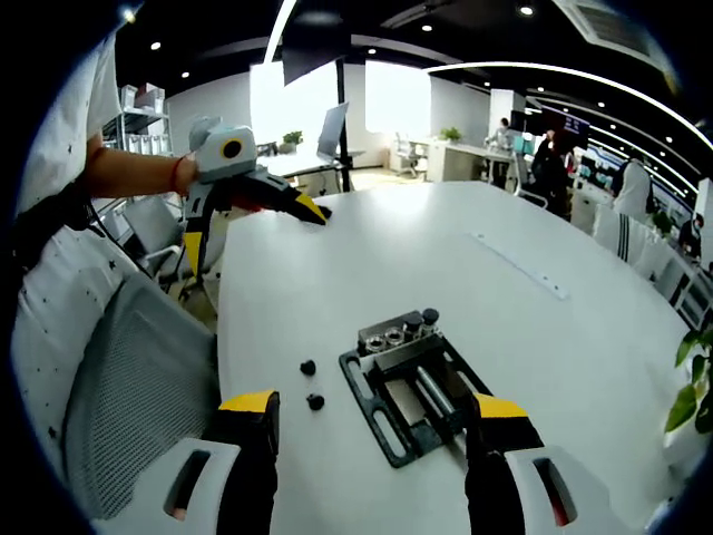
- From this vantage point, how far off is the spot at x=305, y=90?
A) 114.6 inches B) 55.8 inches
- A) 114.6 inches
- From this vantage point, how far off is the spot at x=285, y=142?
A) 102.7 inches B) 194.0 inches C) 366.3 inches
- A) 102.7 inches
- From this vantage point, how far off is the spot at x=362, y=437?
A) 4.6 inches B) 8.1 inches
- B) 8.1 inches
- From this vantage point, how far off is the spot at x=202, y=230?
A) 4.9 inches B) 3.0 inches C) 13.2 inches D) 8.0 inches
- D) 8.0 inches
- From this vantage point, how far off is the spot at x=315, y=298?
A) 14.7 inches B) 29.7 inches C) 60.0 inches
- A) 14.7 inches
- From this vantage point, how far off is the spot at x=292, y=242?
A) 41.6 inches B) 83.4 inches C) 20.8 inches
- C) 20.8 inches
